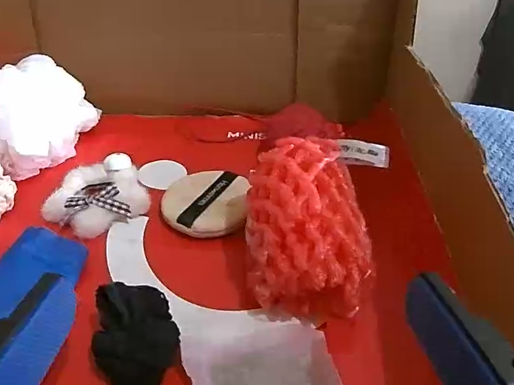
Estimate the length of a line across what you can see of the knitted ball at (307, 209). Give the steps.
Physical size ≈ 7.6 cm
Edge pixels: (305, 138), (311, 318)
Apparent size = √((311 - 305)² + (318 - 138)²) = 180 px
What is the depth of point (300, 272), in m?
0.142
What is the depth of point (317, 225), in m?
0.148
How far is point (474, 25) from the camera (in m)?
1.065
